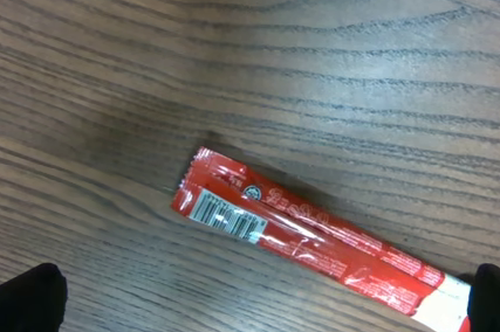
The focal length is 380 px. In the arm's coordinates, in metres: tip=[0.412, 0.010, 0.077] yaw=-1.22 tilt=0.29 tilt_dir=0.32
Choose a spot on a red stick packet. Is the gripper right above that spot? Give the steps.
Red stick packet: at (211, 202)
Where the gripper would land: (257, 201)
Offset right in the image ≈ -0.020 m
Offset up in the image ≈ -0.001 m
Image right, in the arm's axes = (cos(yaw), sin(yaw)) = (cos(-1.22), sin(-1.22)) = (0.344, -0.939)
Image up, in the arm's axes = (-sin(yaw), cos(yaw)) = (0.939, 0.344)
Move = offset right · image right + offset up · image up = -0.020 · (0.344, -0.939) + (-0.001) · (0.939, 0.344) = (-0.008, 0.018) m
Goal = tip + move = (0.412, 0.010) + (-0.008, 0.018) = (0.404, 0.028) m
Length of the move = √((-0.008)² + 0.018²) = 0.01970 m
Lined up (within 0.02 m)? 0.01970 < 0.02, so yes
